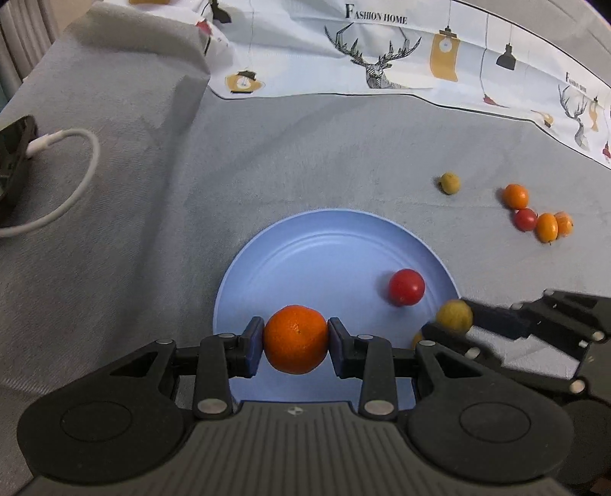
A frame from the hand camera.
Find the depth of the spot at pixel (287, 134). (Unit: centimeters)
I'd estimate 32.2 centimeters.
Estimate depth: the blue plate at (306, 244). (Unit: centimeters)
About 23.9 centimeters.
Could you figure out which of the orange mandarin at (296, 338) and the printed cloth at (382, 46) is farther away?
I'd go with the printed cloth.
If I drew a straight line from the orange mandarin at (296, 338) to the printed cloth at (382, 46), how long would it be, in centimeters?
About 53.1 centimeters apart.
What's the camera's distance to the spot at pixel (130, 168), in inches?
About 6.4 inches.
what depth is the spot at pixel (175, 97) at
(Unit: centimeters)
I'd estimate 21.4 centimeters.
